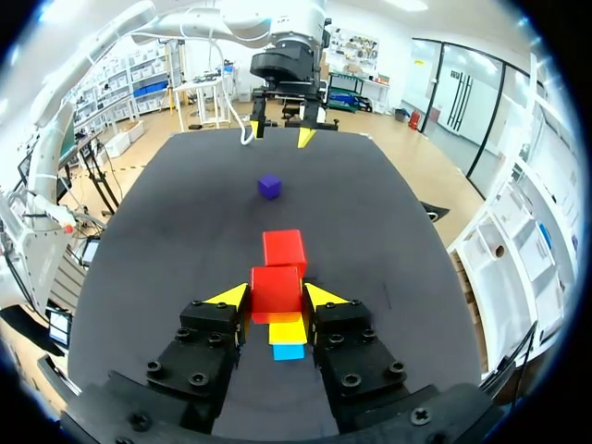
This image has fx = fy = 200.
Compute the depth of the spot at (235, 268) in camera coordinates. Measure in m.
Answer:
0.252 metres
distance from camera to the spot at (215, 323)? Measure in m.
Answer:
0.066 metres
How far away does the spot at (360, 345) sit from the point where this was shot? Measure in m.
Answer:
0.057 metres
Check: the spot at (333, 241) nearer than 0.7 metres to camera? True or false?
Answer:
true
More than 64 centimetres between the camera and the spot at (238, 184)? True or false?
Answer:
false
